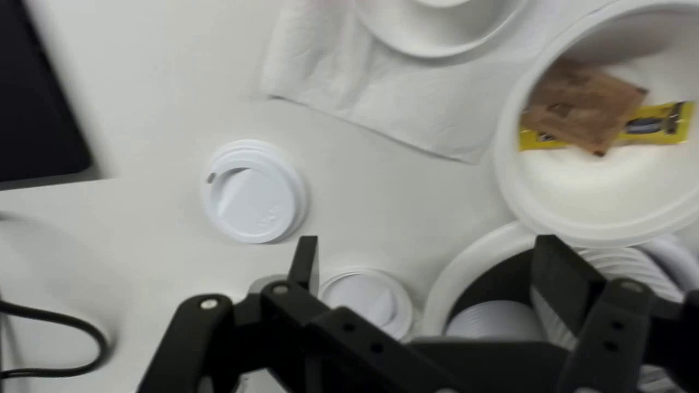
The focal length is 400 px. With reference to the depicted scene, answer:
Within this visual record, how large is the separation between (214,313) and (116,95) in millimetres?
278

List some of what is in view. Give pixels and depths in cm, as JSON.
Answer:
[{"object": "white bowl", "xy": [595, 196], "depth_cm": 29.4}, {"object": "yellow packet", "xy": [658, 125], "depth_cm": 27.0}]

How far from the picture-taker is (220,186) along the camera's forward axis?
32.1 centimetres

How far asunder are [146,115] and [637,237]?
0.370m

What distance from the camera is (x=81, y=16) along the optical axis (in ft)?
0.947

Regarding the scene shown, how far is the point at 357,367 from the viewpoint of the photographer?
8.1 cm

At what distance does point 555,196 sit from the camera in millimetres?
294

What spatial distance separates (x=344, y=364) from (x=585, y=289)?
86 millimetres

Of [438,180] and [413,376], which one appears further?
[438,180]

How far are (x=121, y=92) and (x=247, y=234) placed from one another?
14.7 centimetres

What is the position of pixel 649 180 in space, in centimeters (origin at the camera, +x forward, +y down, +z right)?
(28.6, -1.3, 21.2)

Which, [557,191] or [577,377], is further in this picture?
[557,191]

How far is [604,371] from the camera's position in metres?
0.076

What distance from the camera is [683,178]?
0.272m

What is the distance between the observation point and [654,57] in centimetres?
26.0

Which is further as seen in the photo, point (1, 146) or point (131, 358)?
point (131, 358)

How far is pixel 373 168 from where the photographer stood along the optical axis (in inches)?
12.51

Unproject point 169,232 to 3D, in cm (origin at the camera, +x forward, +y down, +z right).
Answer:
(36.3, 3.0, -16.6)
